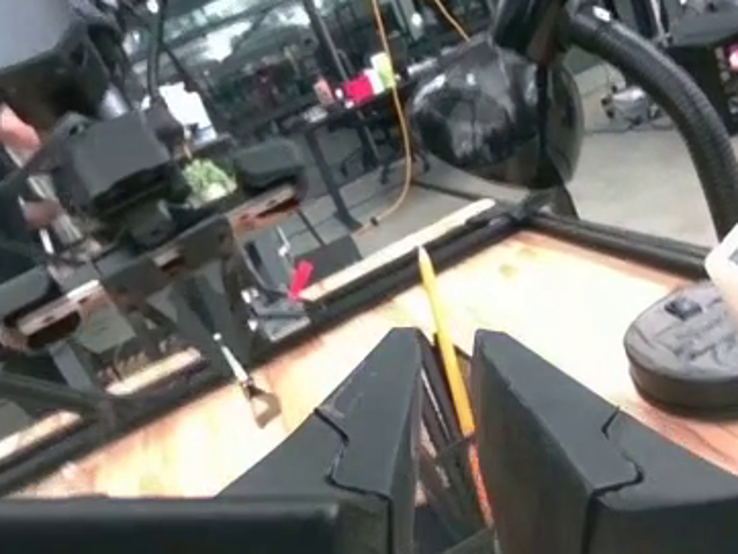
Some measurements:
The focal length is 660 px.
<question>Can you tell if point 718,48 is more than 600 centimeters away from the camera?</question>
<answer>No.</answer>
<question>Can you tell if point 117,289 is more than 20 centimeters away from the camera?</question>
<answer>Yes.</answer>
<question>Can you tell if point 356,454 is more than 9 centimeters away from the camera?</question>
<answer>No.</answer>
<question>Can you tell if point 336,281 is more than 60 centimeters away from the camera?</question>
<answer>Yes.</answer>
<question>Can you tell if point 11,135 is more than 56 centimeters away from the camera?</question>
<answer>No.</answer>
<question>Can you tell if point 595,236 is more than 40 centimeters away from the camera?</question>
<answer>Yes.</answer>
